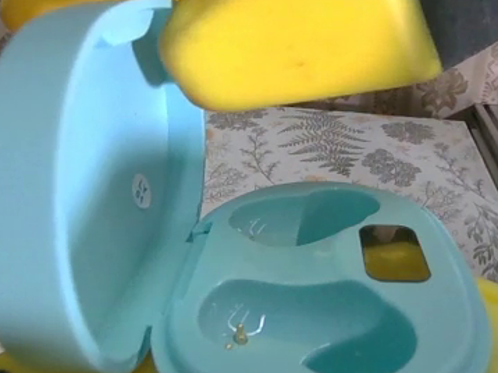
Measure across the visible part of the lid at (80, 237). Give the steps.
Actual size ≈ 4.1 cm
Edge pixels: (70, 372), (99, 3)
Size in pixels = √((99 − 70)² + (372 − 3)²) = 370 px
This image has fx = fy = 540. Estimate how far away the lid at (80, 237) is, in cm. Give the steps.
Distance = focal length × actual size ÷ size in pixels = 540 × 4.1 ÷ 370 = 6.0 cm
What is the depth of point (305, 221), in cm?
9.4
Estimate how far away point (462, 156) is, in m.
0.582
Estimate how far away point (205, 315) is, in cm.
6.3
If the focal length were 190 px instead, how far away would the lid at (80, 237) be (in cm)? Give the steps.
Distance = focal length × actual size ÷ size in pixels = 190 × 4.1 ÷ 370 = 2.1 cm
